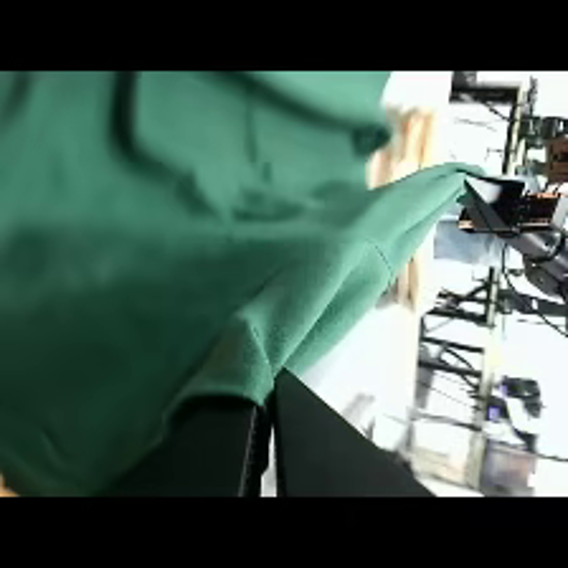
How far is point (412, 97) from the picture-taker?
85.3 centimetres

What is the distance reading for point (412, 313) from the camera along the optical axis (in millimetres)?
1057

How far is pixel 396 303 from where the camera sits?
0.996 metres

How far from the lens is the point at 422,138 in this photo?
87.4cm

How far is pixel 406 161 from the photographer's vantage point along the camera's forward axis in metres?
0.837

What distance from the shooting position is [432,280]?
100.7 centimetres

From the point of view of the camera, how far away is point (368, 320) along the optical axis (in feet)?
2.858

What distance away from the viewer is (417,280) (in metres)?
0.987

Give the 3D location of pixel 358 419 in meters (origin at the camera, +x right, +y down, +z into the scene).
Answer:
(0.137, 0.184, 0.890)

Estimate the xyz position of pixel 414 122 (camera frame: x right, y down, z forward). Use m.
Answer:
(0.207, -0.236, 0.840)

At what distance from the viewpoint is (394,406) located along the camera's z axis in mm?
1092
